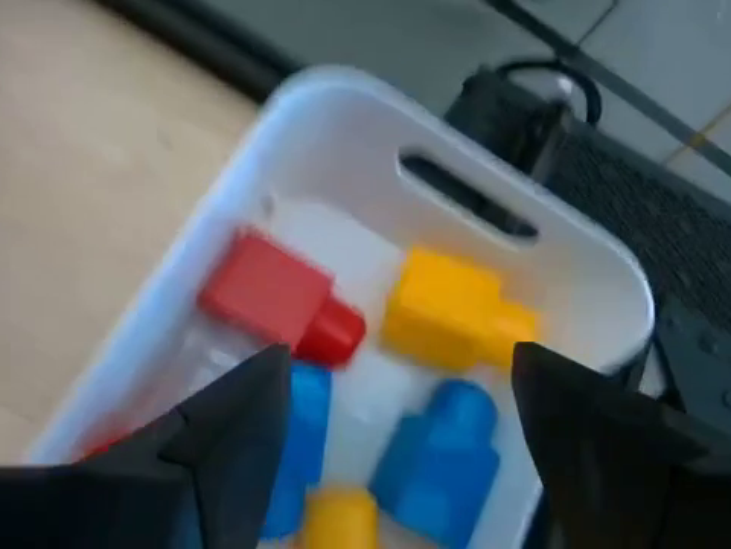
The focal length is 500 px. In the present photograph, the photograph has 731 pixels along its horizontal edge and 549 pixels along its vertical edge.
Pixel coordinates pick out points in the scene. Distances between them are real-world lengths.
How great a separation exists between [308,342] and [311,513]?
61mm

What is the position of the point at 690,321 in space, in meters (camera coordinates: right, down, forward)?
(0.160, 0.023, 0.246)

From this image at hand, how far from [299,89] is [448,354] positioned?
12.2 cm

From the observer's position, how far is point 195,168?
8.57 inches

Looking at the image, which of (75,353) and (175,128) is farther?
(175,128)

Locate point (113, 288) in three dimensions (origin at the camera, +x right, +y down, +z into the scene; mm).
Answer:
(-102, 6, 197)

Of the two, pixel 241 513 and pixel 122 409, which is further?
pixel 122 409

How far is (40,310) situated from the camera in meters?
0.188

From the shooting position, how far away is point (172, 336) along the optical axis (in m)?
0.182

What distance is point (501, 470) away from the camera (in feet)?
0.628

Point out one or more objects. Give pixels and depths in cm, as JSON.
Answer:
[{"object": "white bin", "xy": [320, 105], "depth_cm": 15.8}, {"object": "red block", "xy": [270, 290], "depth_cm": 17.4}, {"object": "yellow block", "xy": [451, 311], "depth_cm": 19.8}]

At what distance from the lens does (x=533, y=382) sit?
94 mm

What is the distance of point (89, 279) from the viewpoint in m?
0.196

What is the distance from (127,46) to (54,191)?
2.95 inches

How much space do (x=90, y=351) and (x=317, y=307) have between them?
0.304 ft

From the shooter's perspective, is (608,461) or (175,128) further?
(175,128)

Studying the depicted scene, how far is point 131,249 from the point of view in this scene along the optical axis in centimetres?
20.3

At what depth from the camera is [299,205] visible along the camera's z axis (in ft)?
0.735
